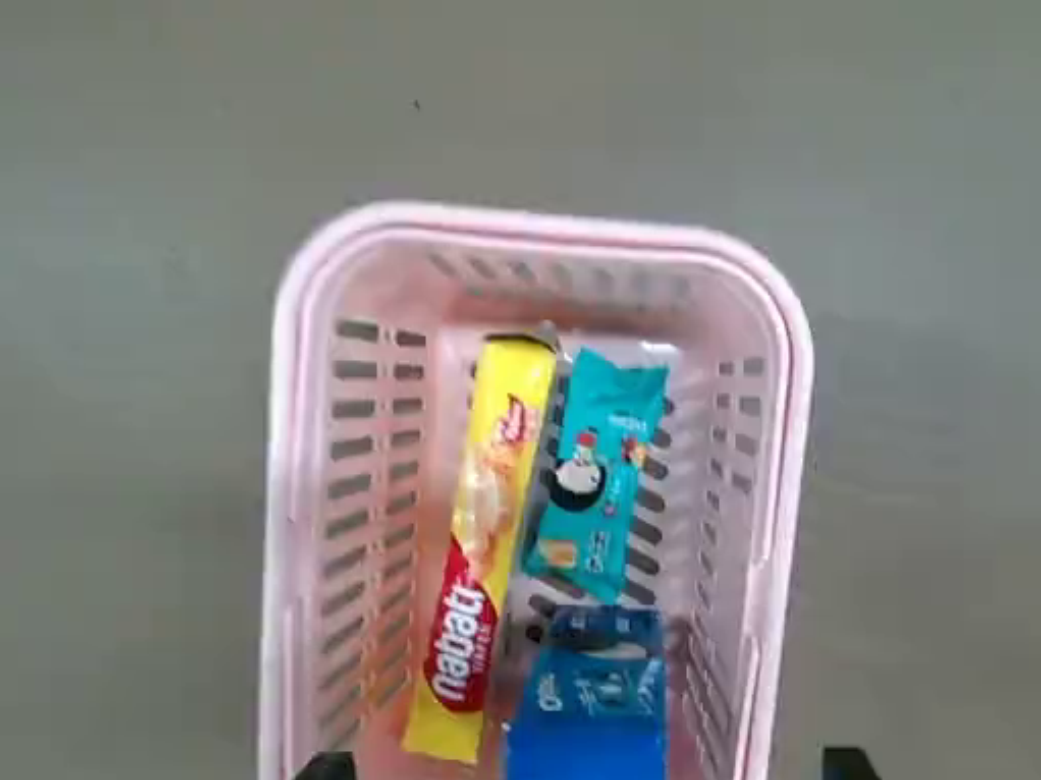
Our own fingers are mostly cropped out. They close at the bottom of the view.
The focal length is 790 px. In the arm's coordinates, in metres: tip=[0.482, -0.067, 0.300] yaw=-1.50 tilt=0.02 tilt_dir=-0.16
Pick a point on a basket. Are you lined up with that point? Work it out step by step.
Basket: pixel (314, 455)
Going straight down, the gripper lands at: (623, 534)
Error right in the image ≈ -0.118 m
Error up in the image ≈ 0.049 m
Image right, in the arm's axes = (cos(yaw), sin(yaw)) = (cos(-1.50), sin(-1.50)) = (0.071, -0.997)
Image up, in the arm's axes = (-sin(yaw), cos(yaw)) = (0.997, 0.071)
Move = error right × image right + error up × image up = -0.118 × (0.071, -0.997) + 0.049 × (0.997, 0.071) = (0.040, 0.121) m
New position = tip + move = (0.482, -0.067) + (0.040, 0.121) = (0.522, 0.054) m
Distance to move = √(0.040² + 0.121²) = 0.127 m
Lined up (within 0.02 m)? 0.127 ≥ 0.02, so no
